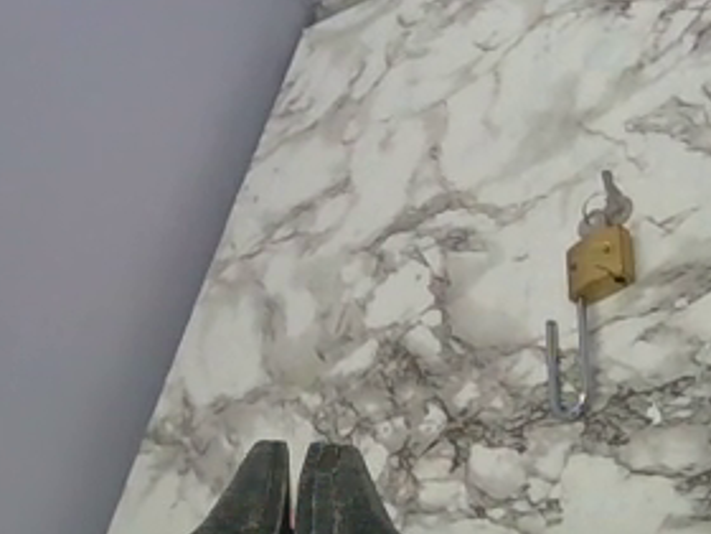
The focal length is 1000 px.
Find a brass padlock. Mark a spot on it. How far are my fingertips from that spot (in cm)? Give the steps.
Where the fingertips would meet: pixel (304, 463), depth ≈ 14.9 cm
Brass padlock: pixel (603, 258), depth ≈ 42.8 cm
Ahead = object depth - fingertip depth = 42.8 - 14.9 = 27.9 cm
Right of the fingertips ≈ 11.5 cm
Down from the fingertips ≈ -5.3 cm
Distance = √(ahead² + right² + down²) = √(27.9² + 11.5² + (-5.3)²) = 30.6 cm
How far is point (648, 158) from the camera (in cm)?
44.7
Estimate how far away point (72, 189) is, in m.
0.751
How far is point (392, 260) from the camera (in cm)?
58.0
